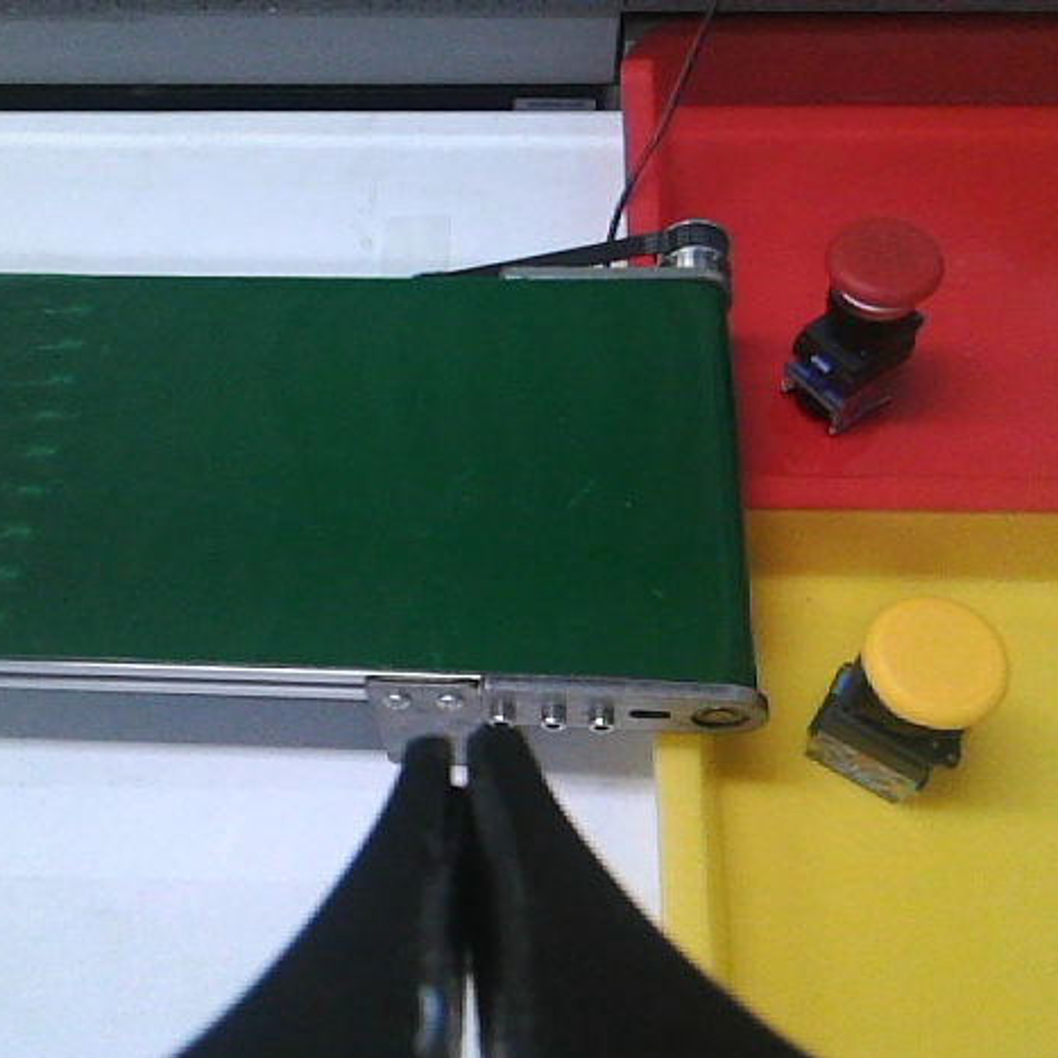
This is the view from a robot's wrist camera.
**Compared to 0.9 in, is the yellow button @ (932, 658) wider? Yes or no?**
Yes.

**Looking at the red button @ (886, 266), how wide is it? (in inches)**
1.4

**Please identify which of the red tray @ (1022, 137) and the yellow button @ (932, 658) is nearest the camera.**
yellow button

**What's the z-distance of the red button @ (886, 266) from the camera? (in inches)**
14.6

